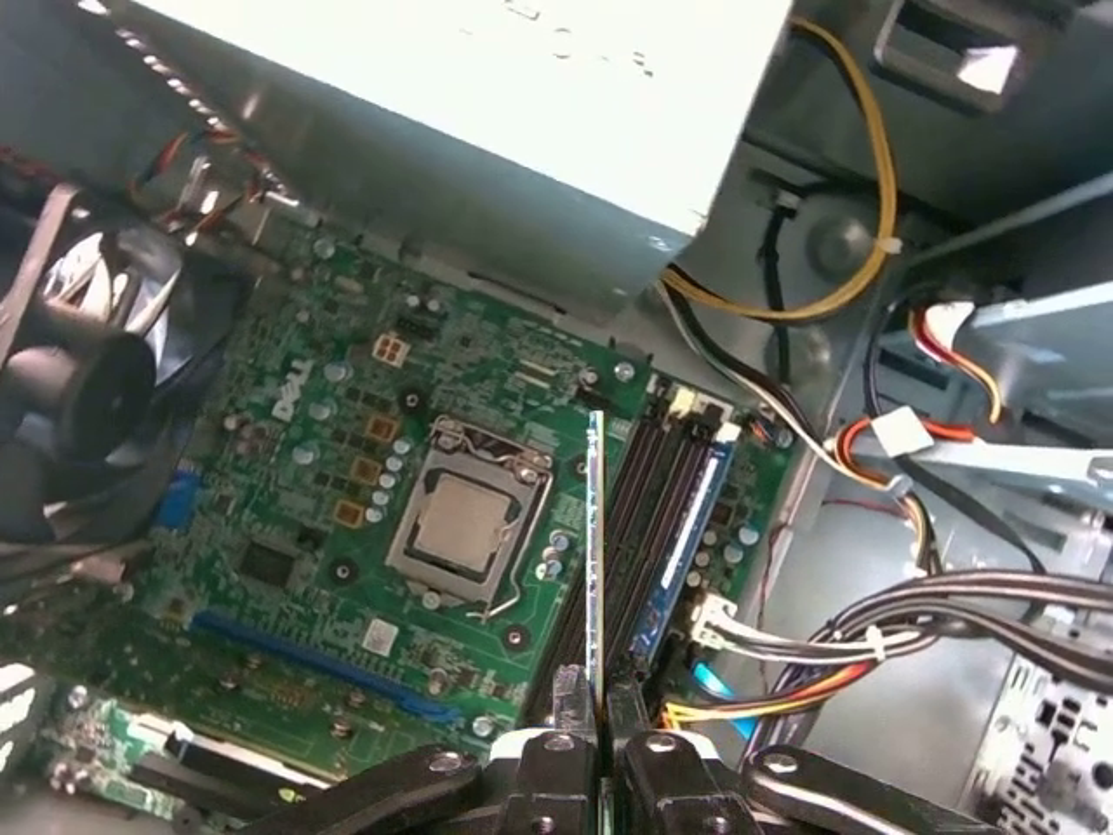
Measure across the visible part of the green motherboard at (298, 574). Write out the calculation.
Actual size ~ 17.9 cm
Edge pixels: (233, 739), (419, 274)
Size in the image = sqrt((419 - 233)**2 + (739 - 274)**2) = 501 px
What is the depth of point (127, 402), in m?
0.186
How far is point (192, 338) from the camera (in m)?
0.216
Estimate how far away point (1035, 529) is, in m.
0.252
